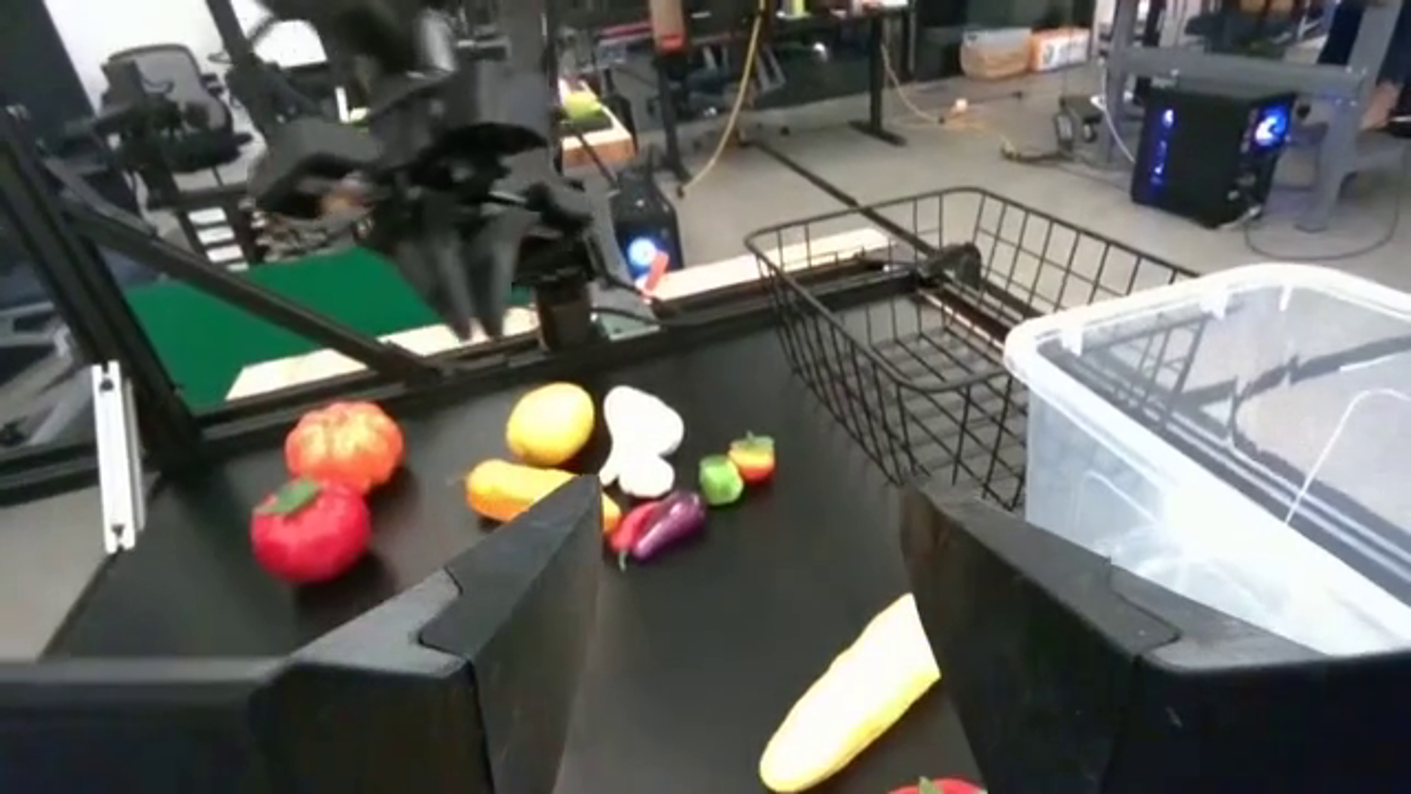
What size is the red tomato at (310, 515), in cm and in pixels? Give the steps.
Real size ≈ 6.4 cm
Edge pixels: (310, 479), (310, 581)
Size in the image = 581 - 479 = 102 px
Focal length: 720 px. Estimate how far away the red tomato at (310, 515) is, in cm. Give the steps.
Distance = focal length · real size / size in the image = 720 · 6.4 / 102 = 45.2 cm
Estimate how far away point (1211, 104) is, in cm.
268.8
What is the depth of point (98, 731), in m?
0.034
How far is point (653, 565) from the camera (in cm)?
45.3
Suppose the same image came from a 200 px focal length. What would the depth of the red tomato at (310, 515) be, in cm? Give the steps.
Distance = focal length · real size / size in the image = 200 · 6.4 / 102 = 12.5 cm
